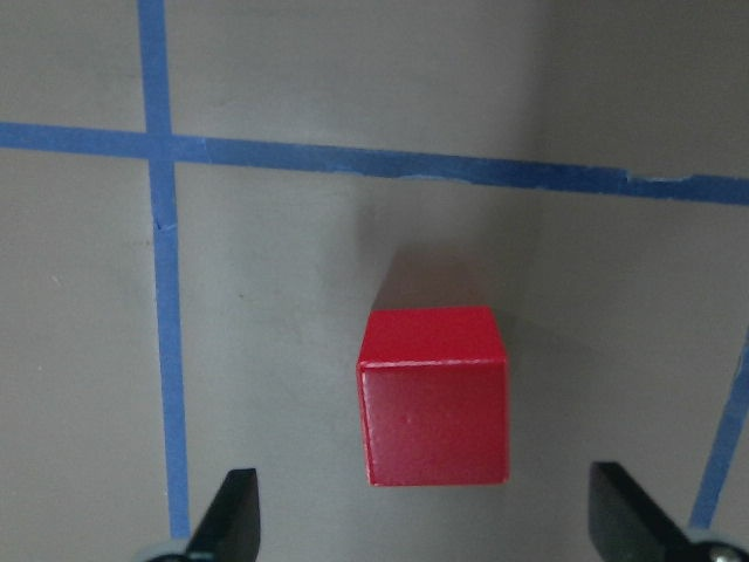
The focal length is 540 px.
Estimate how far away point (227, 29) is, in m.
0.19
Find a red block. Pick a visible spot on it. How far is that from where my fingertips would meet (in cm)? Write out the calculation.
Where the fingertips would meet: pixel (419, 477), depth: about 16.0 cm
Red block: pixel (433, 363), depth: about 17.4 cm
Ahead = object depth - fingertip depth = 17.4 - 16.0 = 1.4 cm
Right of the fingertips: about 0.6 cm
Down from the fingertips: about -3.2 cm
Straight-line distance = sqrt(ahead^2 + right^2 + down^2) = sqrt(1.4^2 + 0.6^2 + (-3.2)^2) = 3.5 cm
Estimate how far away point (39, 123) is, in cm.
20.9
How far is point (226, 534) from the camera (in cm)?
11.6
